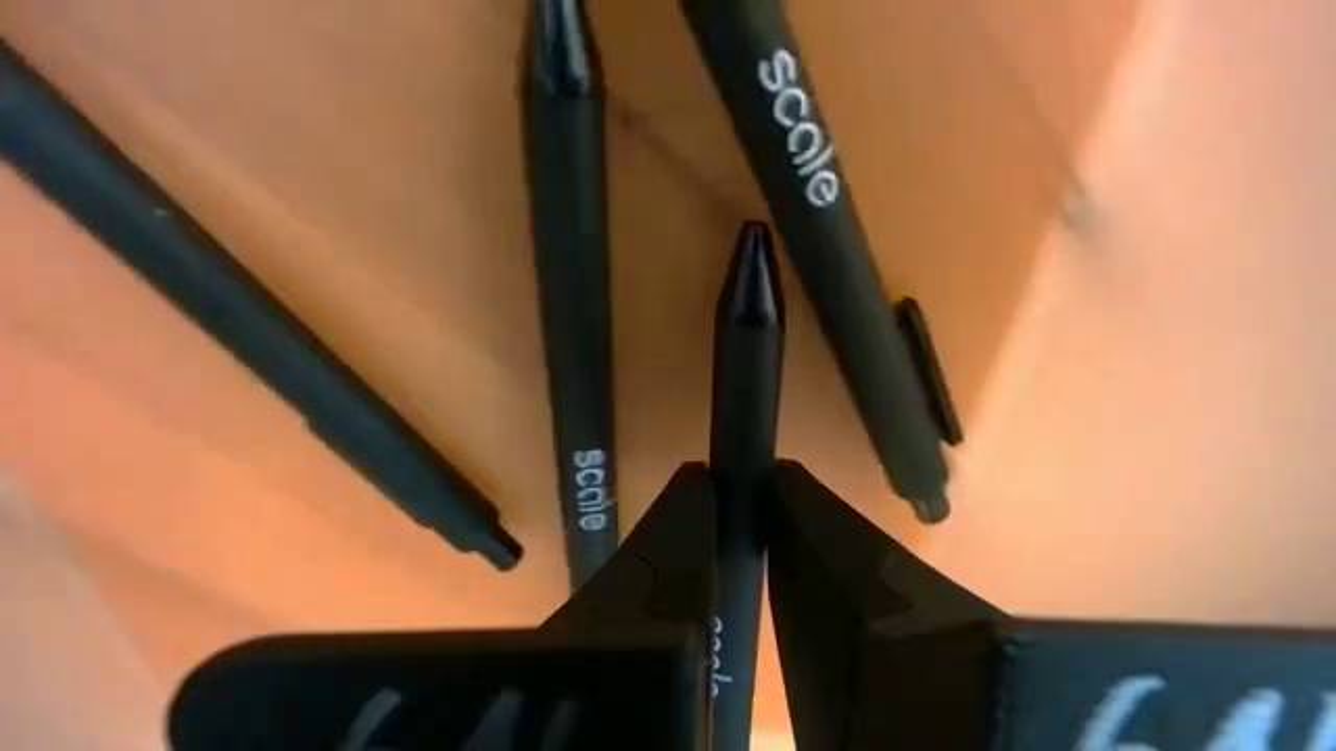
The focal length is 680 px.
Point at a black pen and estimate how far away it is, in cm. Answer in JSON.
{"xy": [57, 149], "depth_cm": 8.0}
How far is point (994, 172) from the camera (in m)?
0.090
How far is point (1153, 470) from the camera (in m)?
0.125
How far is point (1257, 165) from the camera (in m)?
0.090
